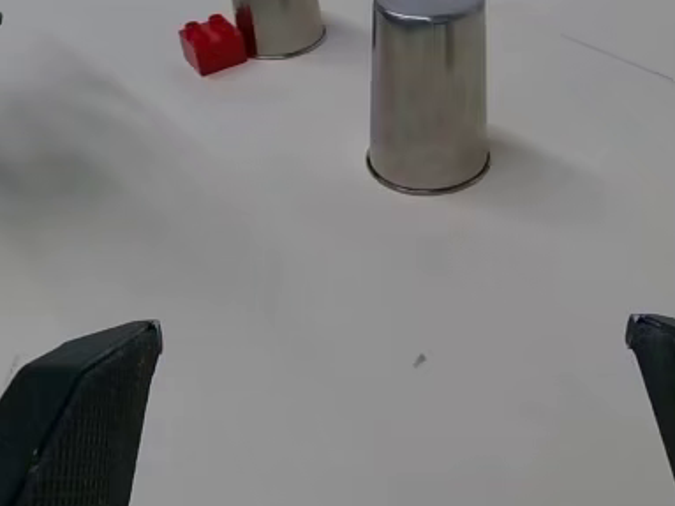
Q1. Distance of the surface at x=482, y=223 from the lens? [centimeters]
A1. 29.7

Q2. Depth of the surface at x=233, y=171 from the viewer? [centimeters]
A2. 33.9

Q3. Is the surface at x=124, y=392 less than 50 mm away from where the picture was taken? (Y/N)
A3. N

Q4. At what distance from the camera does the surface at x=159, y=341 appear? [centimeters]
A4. 10.3

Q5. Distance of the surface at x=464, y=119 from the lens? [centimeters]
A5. 29.5

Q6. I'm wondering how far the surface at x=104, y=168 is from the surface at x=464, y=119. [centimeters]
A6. 18.0

